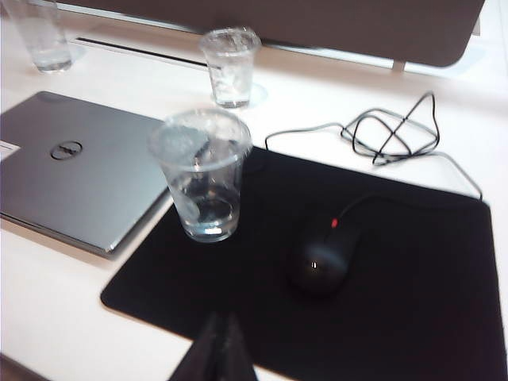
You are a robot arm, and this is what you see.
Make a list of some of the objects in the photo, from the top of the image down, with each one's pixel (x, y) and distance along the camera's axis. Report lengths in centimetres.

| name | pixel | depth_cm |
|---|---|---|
| clear plastic cup | [37, 22] | 63.6 |
| clear plastic cup | [229, 53] | 52.5 |
| clear plastic cup | [201, 154] | 32.2 |
| gray Dell laptop | [82, 174] | 45.9 |
| black computer mouse | [318, 263] | 35.0 |
| black mouse pad | [418, 299] | 34.9 |

